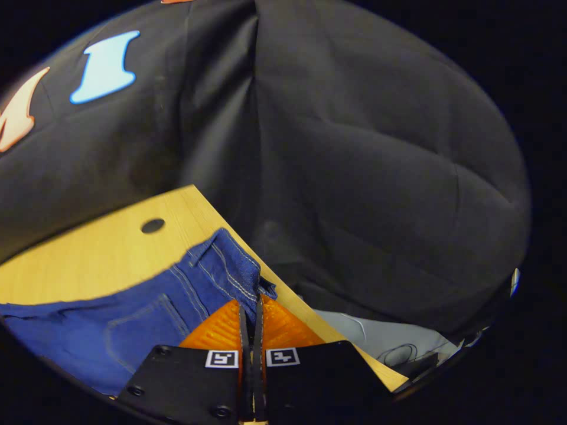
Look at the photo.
### In terms of distance from the camera, by what margin does the point at 170,157 exceed the point at 130,172?
6.2cm

### Give me the direct distance from the point at 205,187 to the point at 173,107.
27.5cm

### Which is closer: the point at 269,159, the point at 120,98?
the point at 120,98

### Which is closest to the camera between the point at 173,107 and the point at 237,180?
the point at 173,107

### Estimate depth: the point at 205,187.
50.6cm

